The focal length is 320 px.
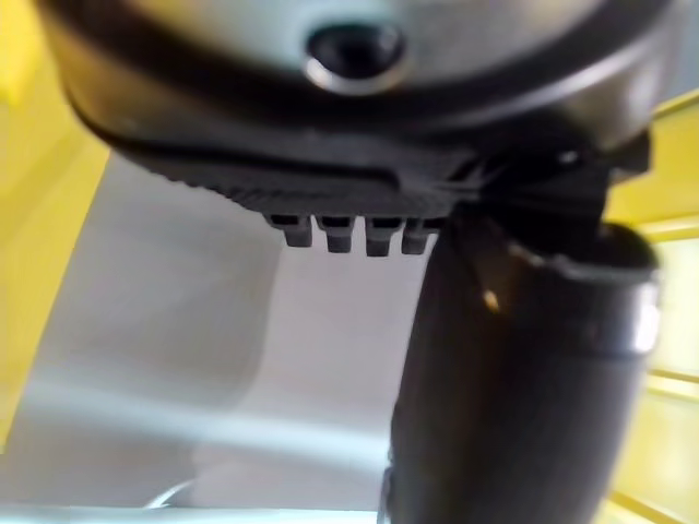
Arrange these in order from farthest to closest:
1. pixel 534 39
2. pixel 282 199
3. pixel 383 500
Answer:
pixel 383 500 → pixel 282 199 → pixel 534 39

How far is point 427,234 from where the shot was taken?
0.102 metres

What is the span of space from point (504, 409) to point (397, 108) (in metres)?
0.045

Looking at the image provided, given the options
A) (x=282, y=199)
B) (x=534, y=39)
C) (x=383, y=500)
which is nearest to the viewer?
(x=534, y=39)

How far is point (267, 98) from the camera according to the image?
4.3 cm

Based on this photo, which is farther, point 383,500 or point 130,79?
point 383,500

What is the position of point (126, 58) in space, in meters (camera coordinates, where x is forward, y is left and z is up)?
(0.041, 0.030, 0.028)

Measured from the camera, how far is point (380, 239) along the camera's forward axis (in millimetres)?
122

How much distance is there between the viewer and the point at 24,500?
22.0cm

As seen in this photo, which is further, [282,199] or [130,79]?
[282,199]

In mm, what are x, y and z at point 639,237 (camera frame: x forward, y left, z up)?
(48, -41, 6)

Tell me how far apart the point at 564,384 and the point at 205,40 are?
0.064 meters

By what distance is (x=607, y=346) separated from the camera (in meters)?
0.041

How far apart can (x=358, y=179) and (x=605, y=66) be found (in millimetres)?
35

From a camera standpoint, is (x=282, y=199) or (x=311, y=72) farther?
(x=282, y=199)

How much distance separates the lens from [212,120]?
0.149 feet

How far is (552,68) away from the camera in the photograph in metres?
0.040

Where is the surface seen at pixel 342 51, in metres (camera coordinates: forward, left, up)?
(0.041, 0.003, 0.029)

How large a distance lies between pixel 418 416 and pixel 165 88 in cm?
6.8

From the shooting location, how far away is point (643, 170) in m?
0.049

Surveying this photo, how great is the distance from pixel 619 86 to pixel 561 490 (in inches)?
2.22

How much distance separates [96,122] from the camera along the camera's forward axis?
48 mm
